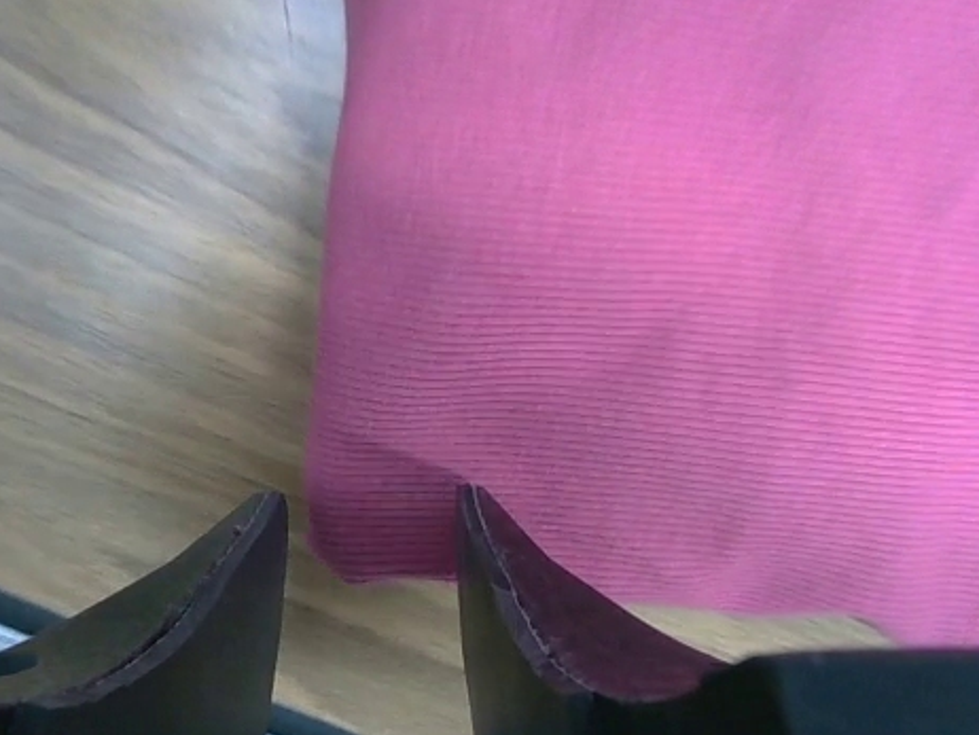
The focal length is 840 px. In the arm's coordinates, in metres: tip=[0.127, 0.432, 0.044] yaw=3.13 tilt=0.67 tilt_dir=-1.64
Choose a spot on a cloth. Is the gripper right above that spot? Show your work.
Cloth: pixel (698, 265)
Going straight down, the gripper lands at: (368, 501)
Error right in the image ≈ 0.061 m
Error up in the image ≈ 0.042 m
Image right, in the arm's axes = (cos(yaw), sin(yaw)) = (cos(3.13), sin(3.13)) = (-1.000, 0.012)
Image up, in the arm's axes = (-sin(yaw), cos(yaw)) = (-0.012, -1.000)
Move = error right · image right + error up · image up = 0.061 · (-1.000, 0.012) + 0.042 · (-0.012, -1.000) = (-0.062, -0.041) m
Target = tip + move = (0.127, 0.432) + (-0.062, -0.041) = (0.065, 0.391) m
Distance to move = √((-0.062)² + (-0.041)²) = 0.074 m
Lined up (within 0.02 m)? 0.074 ≥ 0.02, so no
